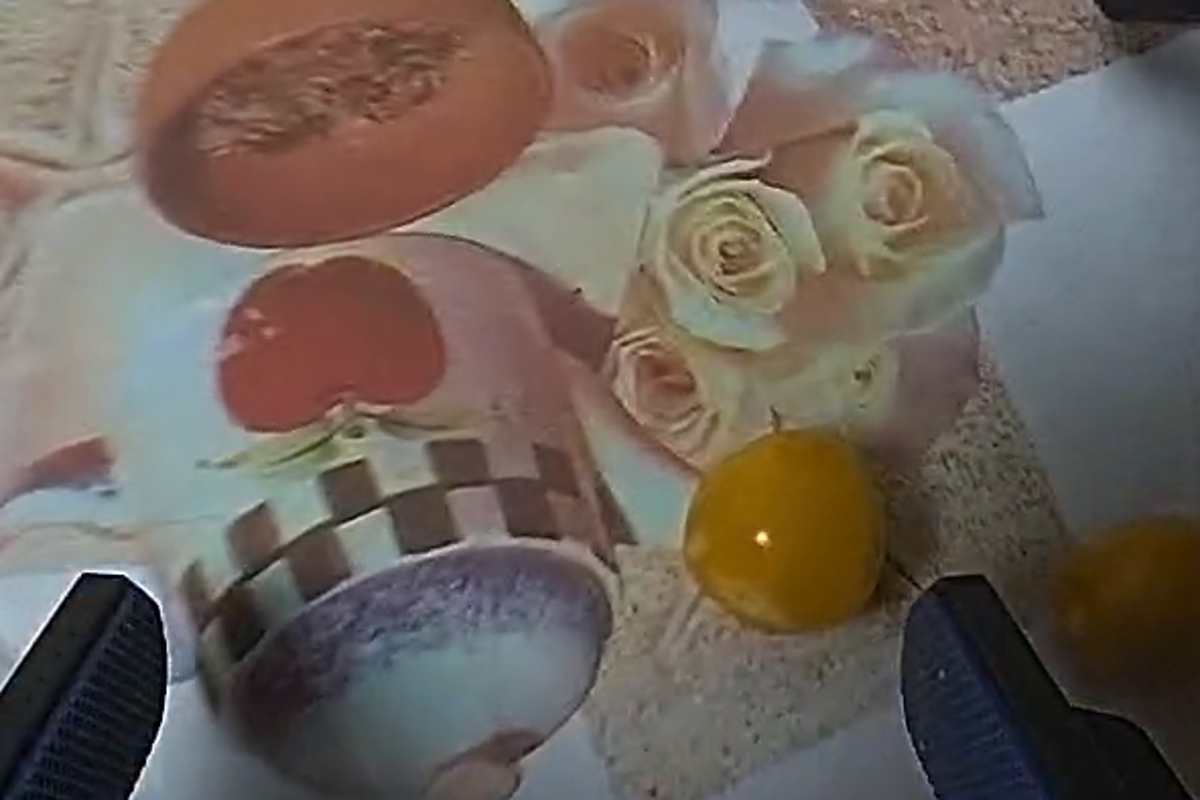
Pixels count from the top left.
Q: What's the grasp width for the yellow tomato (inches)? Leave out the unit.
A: 0.9
